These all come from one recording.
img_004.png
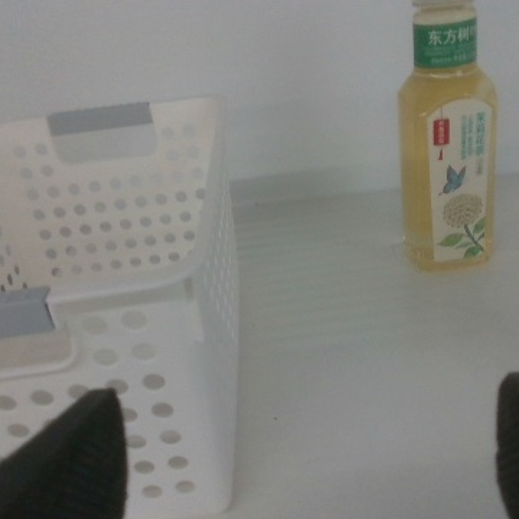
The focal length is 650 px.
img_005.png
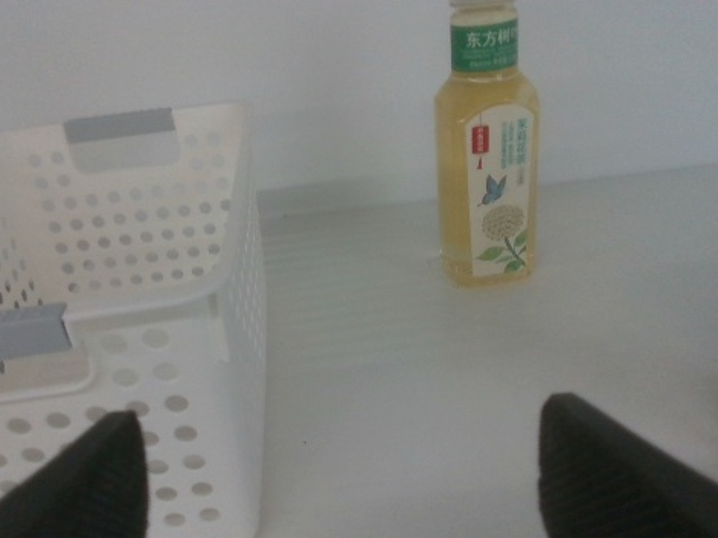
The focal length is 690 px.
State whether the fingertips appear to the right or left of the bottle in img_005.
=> Left.
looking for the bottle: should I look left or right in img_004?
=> Right.
